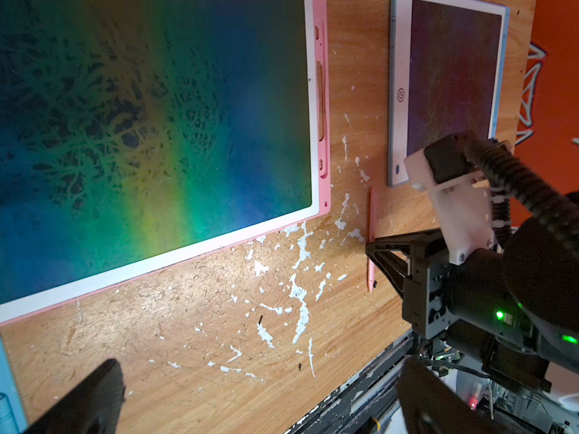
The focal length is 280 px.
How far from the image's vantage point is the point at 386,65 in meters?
0.292

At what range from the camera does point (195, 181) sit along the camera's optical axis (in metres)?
0.184

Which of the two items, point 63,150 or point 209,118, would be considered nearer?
point 63,150

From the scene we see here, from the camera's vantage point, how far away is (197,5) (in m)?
0.166

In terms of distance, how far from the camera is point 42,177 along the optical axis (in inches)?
5.14

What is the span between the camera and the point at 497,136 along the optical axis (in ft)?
1.681

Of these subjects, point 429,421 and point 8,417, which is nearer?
point 429,421

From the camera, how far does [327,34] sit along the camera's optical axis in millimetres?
237

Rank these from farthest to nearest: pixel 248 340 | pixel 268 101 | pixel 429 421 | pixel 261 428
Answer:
pixel 261 428, pixel 248 340, pixel 268 101, pixel 429 421

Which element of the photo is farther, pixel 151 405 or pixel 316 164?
pixel 316 164

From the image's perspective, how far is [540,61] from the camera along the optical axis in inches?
23.01

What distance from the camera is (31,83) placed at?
0.401 ft

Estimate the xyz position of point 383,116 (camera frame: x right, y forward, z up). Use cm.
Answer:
(9.7, 30.5, 9.9)

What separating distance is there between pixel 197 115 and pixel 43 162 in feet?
0.293

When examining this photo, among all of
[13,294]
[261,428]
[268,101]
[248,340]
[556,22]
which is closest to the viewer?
[13,294]

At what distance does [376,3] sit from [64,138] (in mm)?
280

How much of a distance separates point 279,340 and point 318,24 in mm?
262

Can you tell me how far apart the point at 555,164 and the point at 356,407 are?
59.2 cm

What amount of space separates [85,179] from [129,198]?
0.080 feet

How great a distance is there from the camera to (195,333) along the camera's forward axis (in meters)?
0.207

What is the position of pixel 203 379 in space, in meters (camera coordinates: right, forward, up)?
(-0.071, 0.220, -0.124)

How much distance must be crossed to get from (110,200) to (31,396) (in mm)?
116

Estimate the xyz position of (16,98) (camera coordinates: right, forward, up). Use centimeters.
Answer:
(-13.2, 12.0, 5.4)
